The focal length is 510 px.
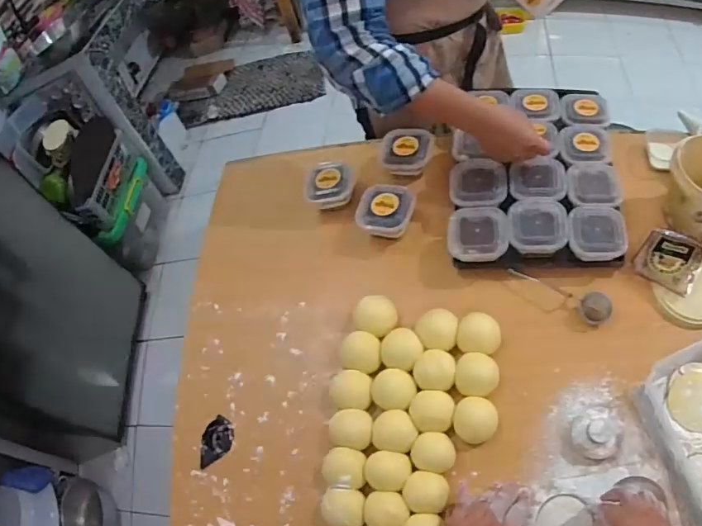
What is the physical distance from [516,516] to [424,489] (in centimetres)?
11.8

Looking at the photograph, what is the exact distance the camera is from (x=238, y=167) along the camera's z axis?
91.9cm

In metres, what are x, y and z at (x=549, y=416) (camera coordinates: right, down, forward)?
(0.237, 0.187, 0.562)

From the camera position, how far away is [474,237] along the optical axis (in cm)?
66.2

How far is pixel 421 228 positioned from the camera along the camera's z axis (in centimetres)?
75.0

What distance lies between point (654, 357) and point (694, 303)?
0.10 m

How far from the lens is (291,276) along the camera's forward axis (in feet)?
2.51

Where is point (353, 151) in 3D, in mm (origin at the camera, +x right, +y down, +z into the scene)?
(-4, -187, 857)

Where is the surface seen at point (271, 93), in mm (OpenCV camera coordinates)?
(-388, -731, 2140)

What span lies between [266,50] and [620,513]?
2317 millimetres

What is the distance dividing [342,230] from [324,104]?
55.88 inches

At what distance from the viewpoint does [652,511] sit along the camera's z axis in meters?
0.40

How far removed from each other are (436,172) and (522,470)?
0.48 m

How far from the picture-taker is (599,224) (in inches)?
24.54

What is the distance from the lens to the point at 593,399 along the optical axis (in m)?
0.56

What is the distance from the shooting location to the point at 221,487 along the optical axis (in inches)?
25.13

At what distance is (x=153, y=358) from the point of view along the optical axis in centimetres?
173.2
